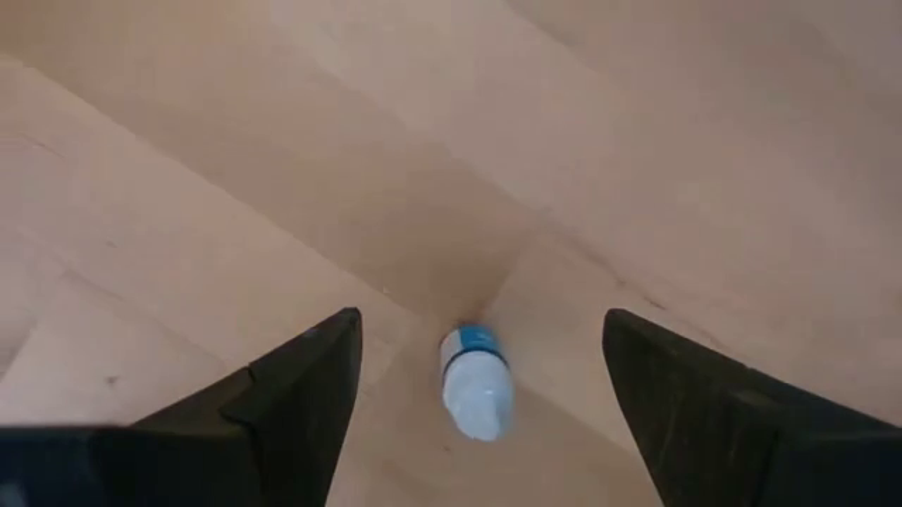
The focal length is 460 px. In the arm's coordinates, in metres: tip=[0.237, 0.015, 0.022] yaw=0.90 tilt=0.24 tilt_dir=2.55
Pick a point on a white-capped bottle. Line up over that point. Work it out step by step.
White-capped bottle: pixel (477, 382)
Spot straight below the gripper: (488, 302)
Gap right in the picture ≈ -0.005 m
Gap up in the picture ≈ -0.012 m
Picture right, in the arm's axes = (cos(yaw), sin(yaw)) = (cos(0.90), sin(0.90)) = (0.622, 0.783)
Picture up, in the arm's axes = (-sin(yaw), cos(yaw)) = (-0.783, 0.622)
Move = gap right × picture right + gap up × picture up = -0.005 × (0.622, 0.783) + (-0.012) × (-0.783, 0.622) = (0.006, -0.011) m
Target = tip + move = (0.237, 0.015) + (0.006, -0.011) = (0.243, 0.004) m
Distance to move = √(0.006² + (-0.011)²) = 0.013 m
Already lined up (within 0.02 m)? 0.013 < 0.02, so yes
